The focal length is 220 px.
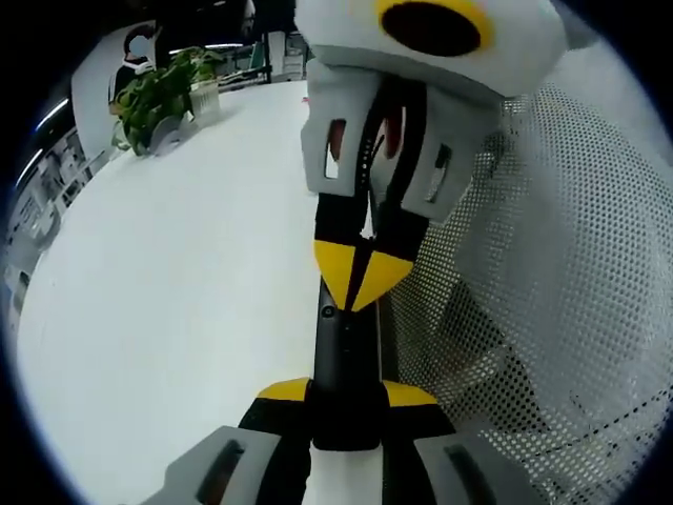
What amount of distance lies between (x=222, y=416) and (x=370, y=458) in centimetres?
9.6

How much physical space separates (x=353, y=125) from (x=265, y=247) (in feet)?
0.45

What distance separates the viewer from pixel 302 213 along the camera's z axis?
0.21m

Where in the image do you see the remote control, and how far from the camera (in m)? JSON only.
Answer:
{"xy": [345, 352], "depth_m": 0.121}

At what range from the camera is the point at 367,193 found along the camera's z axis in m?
0.10

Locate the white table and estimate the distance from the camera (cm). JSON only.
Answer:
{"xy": [159, 305], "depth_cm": 14.1}

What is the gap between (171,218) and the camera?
20.3cm

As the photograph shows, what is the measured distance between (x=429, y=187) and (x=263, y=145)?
1.121 ft

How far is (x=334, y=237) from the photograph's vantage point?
0.10 meters

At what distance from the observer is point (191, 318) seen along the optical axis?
0.14 m

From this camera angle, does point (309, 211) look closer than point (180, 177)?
Yes

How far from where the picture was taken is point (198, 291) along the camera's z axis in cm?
15.3

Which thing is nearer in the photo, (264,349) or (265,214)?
(264,349)

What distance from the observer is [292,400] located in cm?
7.8

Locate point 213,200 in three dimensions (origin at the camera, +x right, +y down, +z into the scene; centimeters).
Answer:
(-16.3, -8.7, 22.2)

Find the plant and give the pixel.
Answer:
[159,95]

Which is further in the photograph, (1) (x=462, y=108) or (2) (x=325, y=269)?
(2) (x=325, y=269)

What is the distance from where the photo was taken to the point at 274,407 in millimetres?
71

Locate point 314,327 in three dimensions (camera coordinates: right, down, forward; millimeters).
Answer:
(-23, 38, 147)

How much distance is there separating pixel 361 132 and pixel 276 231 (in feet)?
0.46
